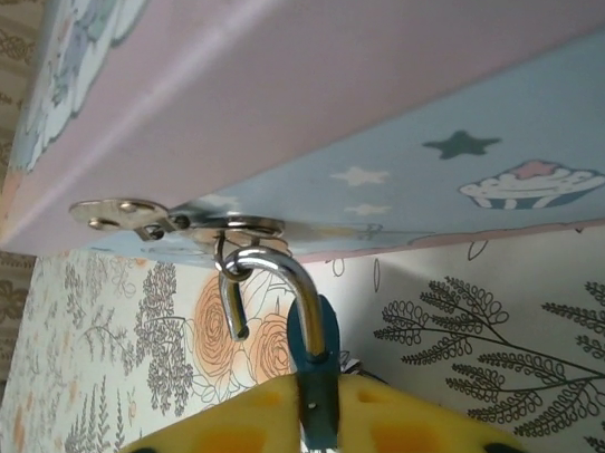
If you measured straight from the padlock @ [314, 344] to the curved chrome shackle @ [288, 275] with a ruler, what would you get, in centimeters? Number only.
1.7
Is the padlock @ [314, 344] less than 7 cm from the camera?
No
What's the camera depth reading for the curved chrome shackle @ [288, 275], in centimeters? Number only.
8.3
